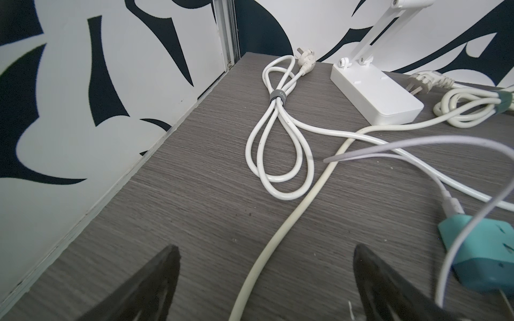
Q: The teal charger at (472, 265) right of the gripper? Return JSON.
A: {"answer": true}
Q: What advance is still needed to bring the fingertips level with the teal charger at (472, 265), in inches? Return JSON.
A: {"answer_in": 0.7}
